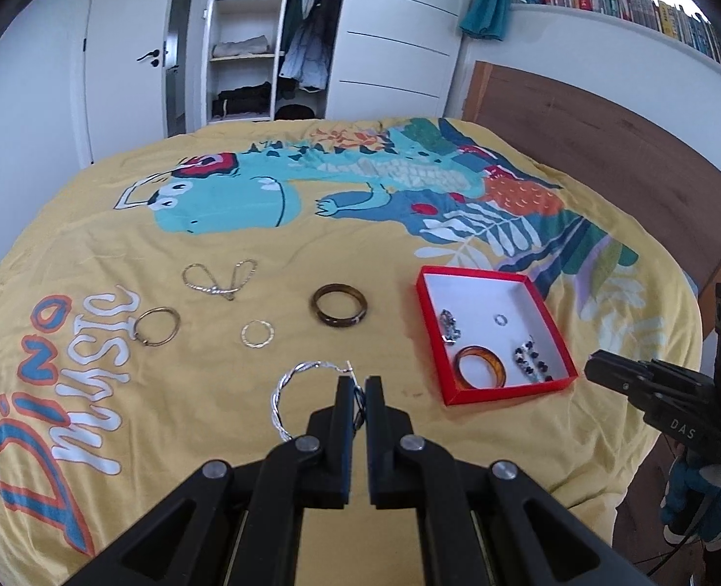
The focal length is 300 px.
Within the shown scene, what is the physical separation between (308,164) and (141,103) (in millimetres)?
1481

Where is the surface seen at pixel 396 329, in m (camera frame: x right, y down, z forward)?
(0.047, 0.048, 0.387)

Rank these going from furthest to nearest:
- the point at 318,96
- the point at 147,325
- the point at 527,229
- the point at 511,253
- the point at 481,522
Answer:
the point at 318,96, the point at 527,229, the point at 511,253, the point at 147,325, the point at 481,522

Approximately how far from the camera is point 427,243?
54.0 centimetres

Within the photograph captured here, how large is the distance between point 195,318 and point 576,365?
56.2 centimetres

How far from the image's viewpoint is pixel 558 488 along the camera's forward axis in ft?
0.786

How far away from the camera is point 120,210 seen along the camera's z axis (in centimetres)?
50.8

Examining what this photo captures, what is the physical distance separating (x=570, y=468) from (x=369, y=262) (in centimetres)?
42.2

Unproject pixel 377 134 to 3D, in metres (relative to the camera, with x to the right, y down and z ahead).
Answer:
(0.068, -0.635, 1.078)

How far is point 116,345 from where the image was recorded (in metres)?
0.289

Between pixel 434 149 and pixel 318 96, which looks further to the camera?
pixel 318 96

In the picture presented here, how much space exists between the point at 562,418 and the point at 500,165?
2.762 ft

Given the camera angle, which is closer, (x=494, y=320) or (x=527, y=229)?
(x=494, y=320)

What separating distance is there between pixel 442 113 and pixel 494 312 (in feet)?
5.447

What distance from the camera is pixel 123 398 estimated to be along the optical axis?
24.0 centimetres

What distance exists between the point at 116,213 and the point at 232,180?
0.296m

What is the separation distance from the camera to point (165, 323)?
336mm

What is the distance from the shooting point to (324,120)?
1.152 metres

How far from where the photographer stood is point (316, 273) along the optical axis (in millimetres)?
443

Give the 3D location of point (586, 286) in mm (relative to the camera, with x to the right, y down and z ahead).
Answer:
(483, -20, 511)

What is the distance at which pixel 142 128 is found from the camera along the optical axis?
127.8 centimetres

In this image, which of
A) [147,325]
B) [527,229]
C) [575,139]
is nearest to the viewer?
[147,325]

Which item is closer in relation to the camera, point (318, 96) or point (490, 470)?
point (490, 470)
